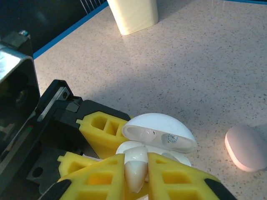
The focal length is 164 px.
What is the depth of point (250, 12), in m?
0.388
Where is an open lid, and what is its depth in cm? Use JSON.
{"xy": [160, 131], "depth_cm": 9.5}
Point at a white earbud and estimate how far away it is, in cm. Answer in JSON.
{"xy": [136, 167], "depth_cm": 8.7}
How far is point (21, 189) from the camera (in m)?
0.097
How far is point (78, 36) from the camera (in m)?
0.560
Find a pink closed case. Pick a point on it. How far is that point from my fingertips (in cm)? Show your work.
Where the fingertips would meet: pixel (136, 162), depth ≈ 9.3 cm
Pink closed case: pixel (246, 147), depth ≈ 20.5 cm
Ahead = object depth - fingertip depth = 20.5 - 9.3 = 11.2 cm
Right of the fingertips ≈ 14.1 cm
Down from the fingertips ≈ 2.4 cm
Straight-line distance = sqrt(ahead^2 + right^2 + down^2) = sqrt(11.2^2 + 14.1^2 + 2.4^2) = 18.2 cm
